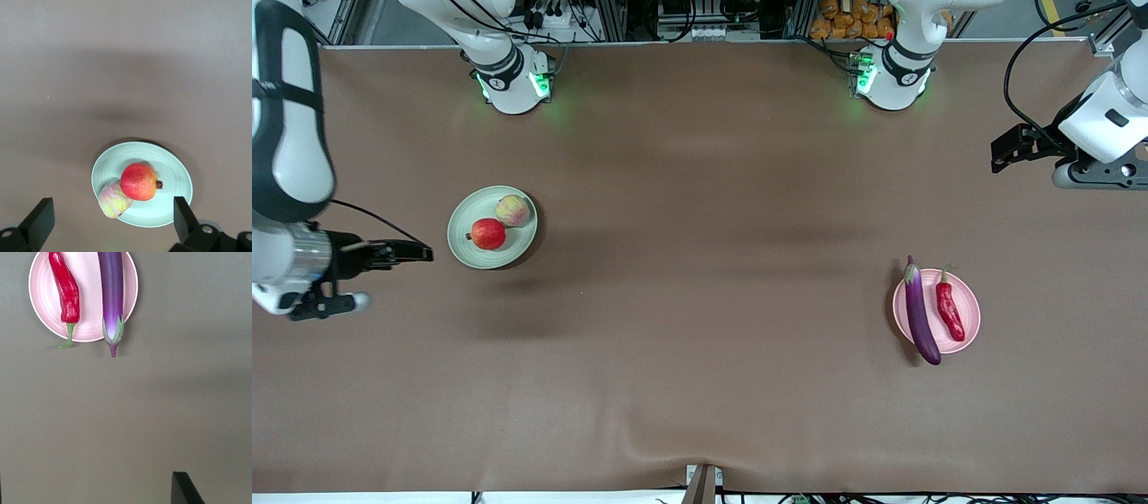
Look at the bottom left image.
Query: What side-to-side motion aligns the claw with the red chili located at column 64, row 288?
(A) 6 centimeters to the right
(B) 6 centimeters to the left
Result: (B)
Query: how much do we shift the wrist sideways to center the fingers on the pale pink plate located at column 42, row 296
(A) 11 centimeters to the right
(B) 11 centimeters to the left
Result: (B)
Query: Give me the in-plane correction for aiming the gripper at the long purple eggplant located at column 108, row 262.
(A) 2 centimeters to the right; 22 centimeters down
(B) 2 centimeters to the right; 22 centimeters up
Result: (B)
Query: I'm the arm. In my wrist camera, how far is the red chili located at column 64, row 288 above or below where I'm pointing?
(A) 19 centimeters down
(B) 19 centimeters up
Result: (B)
Query: Along the approach direction, how far is the long purple eggplant located at column 108, row 262 past the fingertips?
(A) 69 centimeters
(B) 101 centimeters
(C) 48 centimeters
(D) 33 centimeters
Result: (D)
Query: would 16 centimeters of forward travel leave the gripper short of the pale pink plate located at column 42, row 296
(A) No
(B) Yes
Result: (B)
